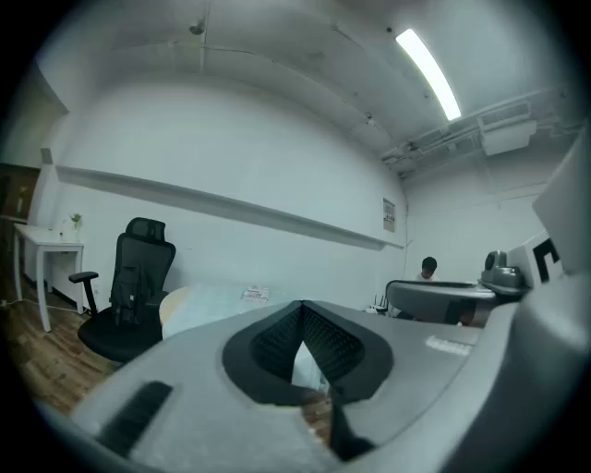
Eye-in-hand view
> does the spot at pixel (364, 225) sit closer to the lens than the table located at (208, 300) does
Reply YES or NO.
NO
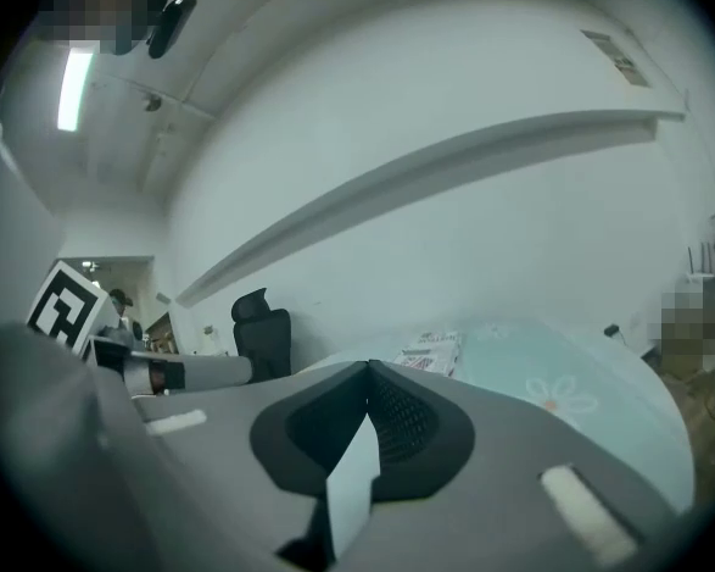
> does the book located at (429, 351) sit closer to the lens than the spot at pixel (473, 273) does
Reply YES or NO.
YES
